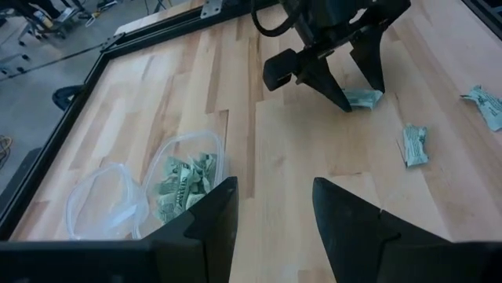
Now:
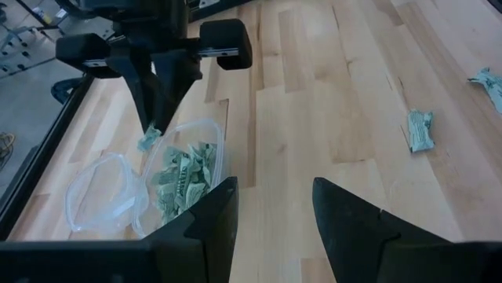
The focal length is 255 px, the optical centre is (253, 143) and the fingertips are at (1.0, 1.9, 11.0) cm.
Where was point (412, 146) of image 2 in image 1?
[407, 160]
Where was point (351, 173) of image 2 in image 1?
[347, 185]
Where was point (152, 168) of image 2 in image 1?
[153, 178]
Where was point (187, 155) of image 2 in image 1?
[187, 165]
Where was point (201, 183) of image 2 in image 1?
[201, 194]
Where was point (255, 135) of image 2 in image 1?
[254, 146]
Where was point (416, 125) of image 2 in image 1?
[411, 140]
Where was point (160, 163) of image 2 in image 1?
[160, 173]
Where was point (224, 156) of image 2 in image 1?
[224, 168]
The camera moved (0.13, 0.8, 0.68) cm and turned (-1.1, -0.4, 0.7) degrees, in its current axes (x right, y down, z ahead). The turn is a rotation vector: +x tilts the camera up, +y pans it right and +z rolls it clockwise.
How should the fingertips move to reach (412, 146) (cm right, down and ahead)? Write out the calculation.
In image 1: (407, 160)
Lens distortion: small
Corrected for the turn = (407, 160) rotated by (1.1, 0.4, -0.7) degrees = (409, 153)
Parallax in y = 153 - 146 = 7 px, too small to triangulate
Depth ~ 25.2 cm
Right of the camera ~ 15.9 cm
Down from the camera ~ 0.3 cm
Offset = (right, down, depth) - fingertips = (15.9, 0.3, 25.2) - (1.0, 1.9, 11.0) = (14.9, -1.6, 14.2) cm
Would the fingertips close on that exact spot? no
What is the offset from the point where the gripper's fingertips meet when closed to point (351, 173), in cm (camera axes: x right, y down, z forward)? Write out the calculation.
In image 1: (347, 185)
Lens distortion: small
Corrected for the turn = (347, 185) rotated by (1.1, 0.4, -0.7) degrees = (349, 179)
Parallax in y = 179 - 173 = 6 px, too small to triangulate
Depth ~ 26.3 cm
Right of the camera = (x - centre x) * depth / focal length = (351 - 253) * 26.3 / 255 = 10.1 cm
Down from the camera = (y - centre y) * depth / focal length = (173 - 143) * 26.3 / 255 = 3.1 cm
Offset = (right, down, depth) - fingertips = (10.1, 3.1, 26.3) - (1.0, 1.9, 11.0) = (9.1, 1.2, 15.3) cm
Would the fingertips close on that exact spot? no
